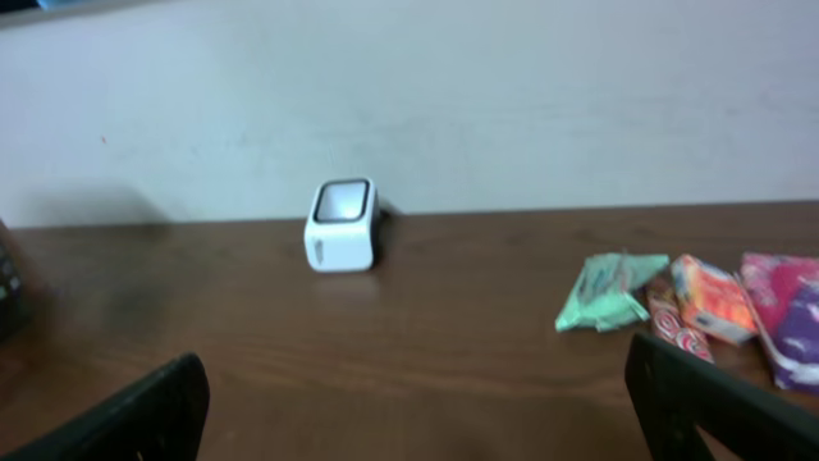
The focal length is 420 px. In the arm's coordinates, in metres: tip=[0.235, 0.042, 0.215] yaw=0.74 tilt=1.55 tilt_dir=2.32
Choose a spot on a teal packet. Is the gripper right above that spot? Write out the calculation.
Teal packet: pixel (604, 307)
Going straight down, the gripper lands: below the image
Error right in the image ≈ 0.161 m
Error up in the image ≈ 0.244 m
Image right, in the arm's axes = (cos(yaw), sin(yaw)) = (cos(0.74), sin(0.74)) = (0.738, 0.674)
Image up, in the arm's axes = (-sin(yaw), cos(yaw)) = (-0.674, 0.738)
Move = error right × image right + error up × image up = 0.161 × (0.738, 0.674) + 0.244 × (-0.674, 0.738) = (-0.046, 0.289) m
New position = tip + move = (0.235, 0.042) + (-0.046, 0.289) = (0.189, 0.331) m
Distance to move = √((-0.046)² + 0.289²) = 0.293 m
Lined up (within 0.02 m)? 0.293 ≥ 0.02, so no
